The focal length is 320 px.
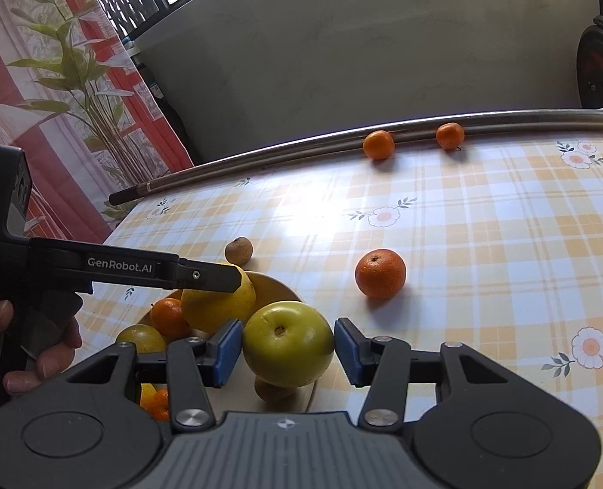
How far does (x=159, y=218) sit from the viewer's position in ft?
1.597

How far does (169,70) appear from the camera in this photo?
1.390 m

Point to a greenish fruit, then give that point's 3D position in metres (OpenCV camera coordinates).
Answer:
(142, 339), at (-0.125, 0.075, 0.225)

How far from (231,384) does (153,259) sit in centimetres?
11.4

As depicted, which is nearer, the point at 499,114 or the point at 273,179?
the point at 499,114

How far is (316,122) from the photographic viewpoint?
1.417 metres

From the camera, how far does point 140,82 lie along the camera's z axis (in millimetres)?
848

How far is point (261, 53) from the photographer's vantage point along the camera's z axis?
1233 mm

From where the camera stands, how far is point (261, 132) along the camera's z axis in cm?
153.8

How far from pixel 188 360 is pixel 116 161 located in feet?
3.105

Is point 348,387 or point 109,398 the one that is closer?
point 109,398

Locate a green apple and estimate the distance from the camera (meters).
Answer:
[288,342], 0.127 meters

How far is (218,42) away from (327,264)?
1.405m

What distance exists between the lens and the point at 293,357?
0.411 feet

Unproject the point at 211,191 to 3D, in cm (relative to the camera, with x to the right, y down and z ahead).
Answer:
(-14.1, -8.3, 48.4)

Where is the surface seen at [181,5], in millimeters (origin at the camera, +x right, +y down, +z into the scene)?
(-579, -1203, 1191)

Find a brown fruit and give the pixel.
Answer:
[273, 387]

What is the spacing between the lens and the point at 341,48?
1.130m

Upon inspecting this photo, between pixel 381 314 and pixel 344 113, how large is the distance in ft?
4.258
